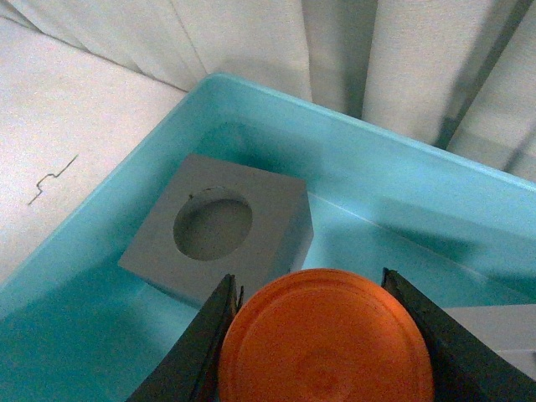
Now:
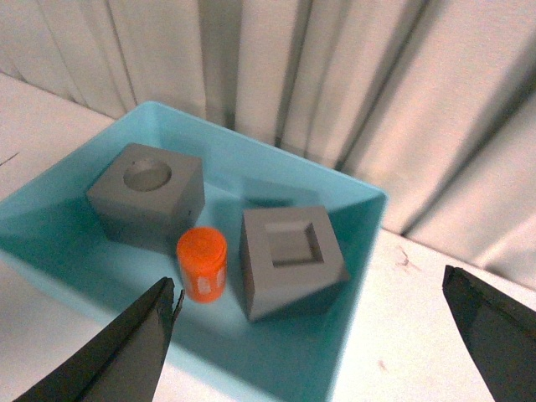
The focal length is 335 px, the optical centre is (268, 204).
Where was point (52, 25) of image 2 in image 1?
out of view
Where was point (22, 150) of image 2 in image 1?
[82, 152]
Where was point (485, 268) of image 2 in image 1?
out of view
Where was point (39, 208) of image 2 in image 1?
[61, 284]
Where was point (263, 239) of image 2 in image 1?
hidden
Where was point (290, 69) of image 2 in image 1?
out of view
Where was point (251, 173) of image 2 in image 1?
[395, 193]
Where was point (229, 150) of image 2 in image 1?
[355, 153]
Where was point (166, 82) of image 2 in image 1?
[240, 36]
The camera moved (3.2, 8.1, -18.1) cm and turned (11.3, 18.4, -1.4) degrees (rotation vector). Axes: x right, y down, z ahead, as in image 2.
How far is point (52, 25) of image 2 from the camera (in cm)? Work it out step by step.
Same point in image 1: out of view, so can't triangulate
Depth by eye ≈ 45.5 cm
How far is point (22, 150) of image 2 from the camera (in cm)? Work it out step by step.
Same point in image 1: (82, 152)
Lens distortion: small
With the camera's turn undone = (82, 152) rotated by (-11.3, -18.4, 1.4) degrees = (-91, 206)
Disparity in x = -91 - 22 = -113 px
Pixels from centre = -91 - 268 = -359 px
Depth = (focal length · move right - pixels from centre · move ahead) / disparity = (335 · 3.2 - (-359) · (-18.1)) / (-113) = (1072 - 6497.9) / (-113) = -5425.9 / (-113) = 48.0 cm
